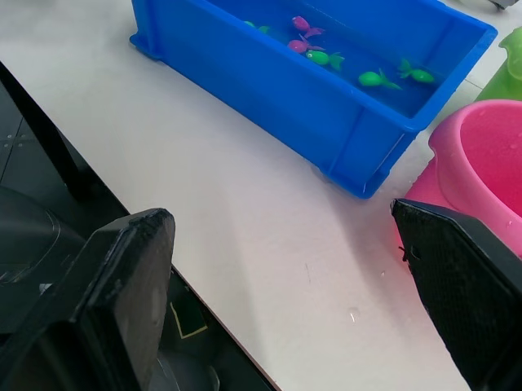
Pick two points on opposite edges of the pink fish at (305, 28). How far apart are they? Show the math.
Physical size ≈ 3.1 cm
Endpoints: (292, 21), (316, 34)
Size in pixels = √((316 − 292)² + (34 − 21)²) = 27 px
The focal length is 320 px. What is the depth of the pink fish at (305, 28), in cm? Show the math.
Depth = focal length × physical size / size in pixels = 320 × 3.1 / 27 = 36.7 cm
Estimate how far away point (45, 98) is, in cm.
29.0
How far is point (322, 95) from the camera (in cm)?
22.1
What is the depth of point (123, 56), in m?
0.333
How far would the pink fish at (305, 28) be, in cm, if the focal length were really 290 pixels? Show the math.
Depth = focal length × physical size / size in pixels = 290 × 3.1 / 27 = 33.3 cm
